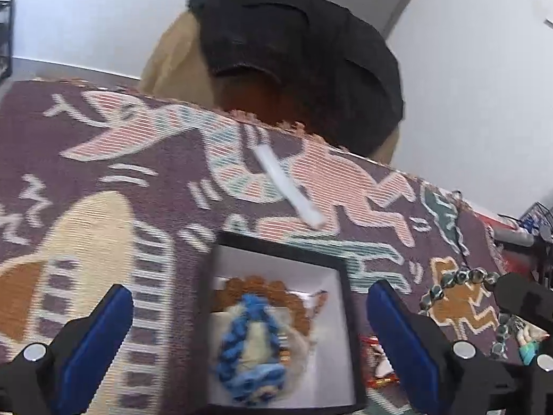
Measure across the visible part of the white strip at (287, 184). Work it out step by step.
Real size ≈ 11.9 cm
Edge pixels: (257, 145), (320, 228)
Apparent size = √((320 - 257)² + (228 - 145)²) = 104 px
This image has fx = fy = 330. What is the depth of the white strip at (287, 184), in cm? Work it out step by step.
Distance from the camera = focal length × real size / apparent size = 330 × 11.9 / 104 = 37.8 cm
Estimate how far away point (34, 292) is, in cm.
18.5
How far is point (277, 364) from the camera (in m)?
0.186
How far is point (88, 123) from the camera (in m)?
0.308
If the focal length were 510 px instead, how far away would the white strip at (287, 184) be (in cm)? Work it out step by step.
Distance from the camera = focal length × real size / apparent size = 510 × 11.9 / 104 = 58.4 cm
